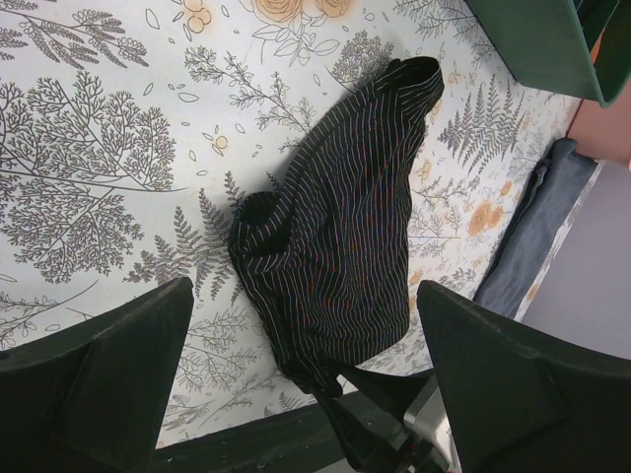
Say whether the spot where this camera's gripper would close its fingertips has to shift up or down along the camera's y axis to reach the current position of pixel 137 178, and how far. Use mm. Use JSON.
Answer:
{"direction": "up", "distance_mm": 51}

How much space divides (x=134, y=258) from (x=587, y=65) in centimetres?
35.4

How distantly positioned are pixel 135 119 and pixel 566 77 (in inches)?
13.60

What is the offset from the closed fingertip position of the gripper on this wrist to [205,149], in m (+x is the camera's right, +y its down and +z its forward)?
(-0.058, -0.071, 0.075)

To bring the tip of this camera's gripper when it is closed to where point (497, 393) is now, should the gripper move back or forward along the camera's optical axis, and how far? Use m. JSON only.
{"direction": "back", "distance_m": 0.062}

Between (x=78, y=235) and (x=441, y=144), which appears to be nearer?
(x=78, y=235)

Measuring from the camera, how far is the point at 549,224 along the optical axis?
591 millimetres

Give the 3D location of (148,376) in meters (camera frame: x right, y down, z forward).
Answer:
(-0.046, 0.039, 0.110)

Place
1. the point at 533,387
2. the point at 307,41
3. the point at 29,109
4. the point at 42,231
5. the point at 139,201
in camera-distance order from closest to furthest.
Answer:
the point at 533,387 → the point at 29,109 → the point at 42,231 → the point at 139,201 → the point at 307,41

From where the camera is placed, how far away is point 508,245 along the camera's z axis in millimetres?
537

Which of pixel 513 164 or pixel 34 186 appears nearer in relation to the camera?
pixel 34 186

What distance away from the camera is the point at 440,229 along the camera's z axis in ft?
1.391

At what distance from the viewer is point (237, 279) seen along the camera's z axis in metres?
0.279

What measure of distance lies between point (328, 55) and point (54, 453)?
0.806 ft

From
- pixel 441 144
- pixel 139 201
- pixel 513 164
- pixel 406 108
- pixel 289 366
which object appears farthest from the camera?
pixel 513 164

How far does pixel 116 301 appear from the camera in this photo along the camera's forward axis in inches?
9.01

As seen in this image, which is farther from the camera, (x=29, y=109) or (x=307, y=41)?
(x=307, y=41)

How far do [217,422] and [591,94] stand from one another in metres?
0.431

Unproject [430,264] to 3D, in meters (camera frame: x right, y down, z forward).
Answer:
(0.141, 0.028, 0.444)

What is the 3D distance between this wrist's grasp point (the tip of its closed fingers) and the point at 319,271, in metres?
0.154

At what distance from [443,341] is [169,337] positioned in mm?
88

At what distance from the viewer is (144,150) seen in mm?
204

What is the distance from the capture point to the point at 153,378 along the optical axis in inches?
4.44

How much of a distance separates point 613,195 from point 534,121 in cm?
38.8

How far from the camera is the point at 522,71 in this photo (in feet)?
1.190

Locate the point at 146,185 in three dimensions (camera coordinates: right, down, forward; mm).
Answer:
(-89, -30, 212)

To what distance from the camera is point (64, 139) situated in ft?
0.591
